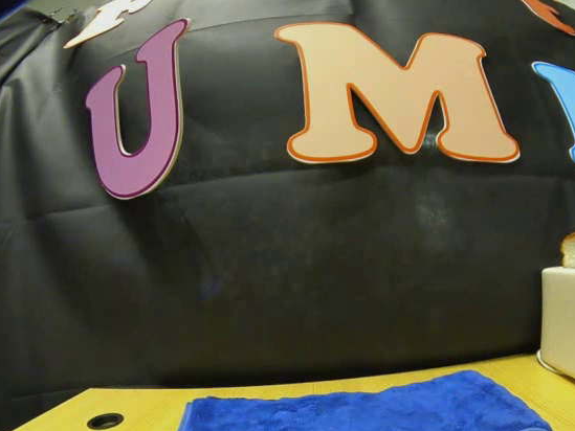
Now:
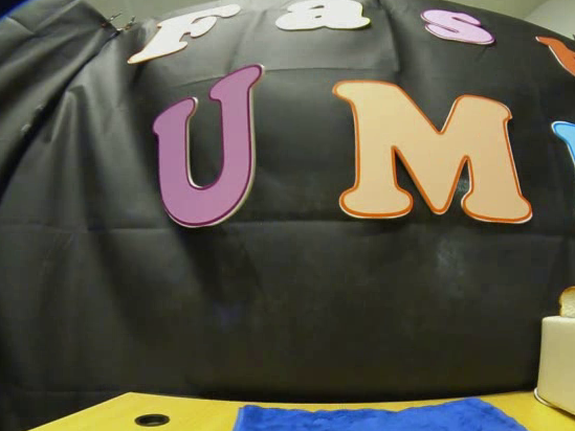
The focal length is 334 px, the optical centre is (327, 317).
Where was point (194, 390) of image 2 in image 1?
[154, 380]
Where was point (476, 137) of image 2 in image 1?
[447, 72]
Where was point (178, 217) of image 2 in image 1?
[112, 189]
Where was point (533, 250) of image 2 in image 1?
[524, 192]
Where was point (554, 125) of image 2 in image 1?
[534, 64]
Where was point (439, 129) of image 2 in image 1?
[403, 64]
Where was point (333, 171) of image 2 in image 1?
[279, 117]
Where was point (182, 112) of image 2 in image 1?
[111, 81]
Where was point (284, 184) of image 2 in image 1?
[224, 138]
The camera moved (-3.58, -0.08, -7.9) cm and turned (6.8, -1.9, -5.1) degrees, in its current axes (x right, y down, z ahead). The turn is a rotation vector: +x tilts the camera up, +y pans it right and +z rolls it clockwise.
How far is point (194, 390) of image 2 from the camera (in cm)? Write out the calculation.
Same point in image 1: (154, 380)
Lens distortion: too large to triangulate
Estimated depth ≈ 54.4 cm
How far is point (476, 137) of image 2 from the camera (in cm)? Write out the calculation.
Same point in image 1: (447, 72)
Lens distortion: too large to triangulate
Estimated depth ≈ 48.3 cm
